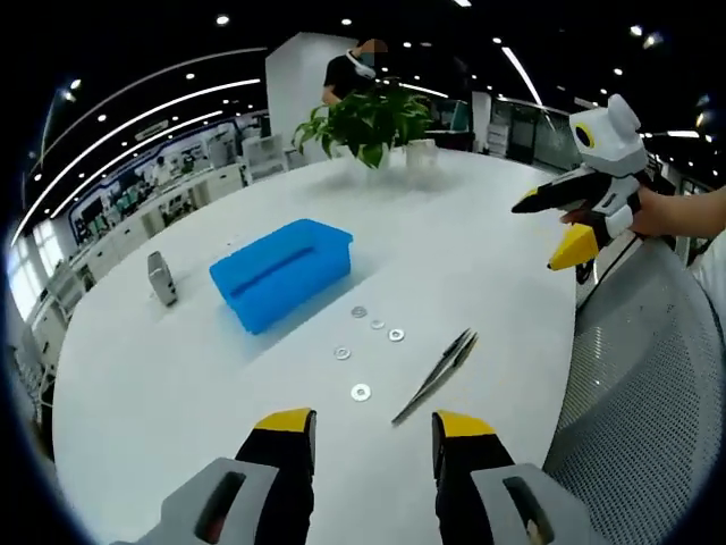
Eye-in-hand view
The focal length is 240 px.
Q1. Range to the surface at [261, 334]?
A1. 24.2 centimeters

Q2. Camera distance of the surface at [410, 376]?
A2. 20.0 centimeters

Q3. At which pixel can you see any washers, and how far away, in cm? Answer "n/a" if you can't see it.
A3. [361, 393], 19.0 centimeters

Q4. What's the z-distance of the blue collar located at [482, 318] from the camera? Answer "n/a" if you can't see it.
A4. n/a

